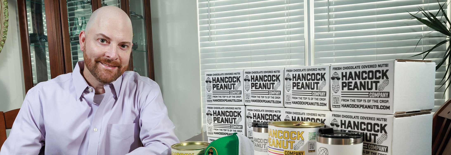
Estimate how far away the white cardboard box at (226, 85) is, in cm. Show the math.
Endpoints: (205, 87), (243, 87)
True span ≈ 13.3 cm
Span in pixels = 243 - 205 = 38 px
Focal length ≈ 260 px
Distance from the camera = focal length * true span / span in pixels = 260 * 13.3 / 38 = 91.0 cm
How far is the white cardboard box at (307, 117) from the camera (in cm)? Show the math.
Endpoints: (284, 115), (329, 118)
True span ≈ 12.5 cm
Span in pixels = sqrt((329 - 284)^2 + (118 - 115)^2) = 45 px
Distance from the camera = focal length * true span / span in pixels = 260 * 12.5 / 45 = 72.2 cm
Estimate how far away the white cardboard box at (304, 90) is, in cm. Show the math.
Endpoints: (284, 87), (329, 87)
True span ≈ 12.7 cm
Span in pixels = 329 - 284 = 45 px
Distance from the camera = focal length * true span / span in pixels = 260 * 12.7 / 45 = 73.4 cm
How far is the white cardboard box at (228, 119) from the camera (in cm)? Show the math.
Endpoints: (206, 121), (245, 121)
True span ≈ 13.4 cm
Span in pixels = 245 - 206 = 39 px
Distance from the camera = focal length * true span / span in pixels = 260 * 13.4 / 39 = 89.3 cm
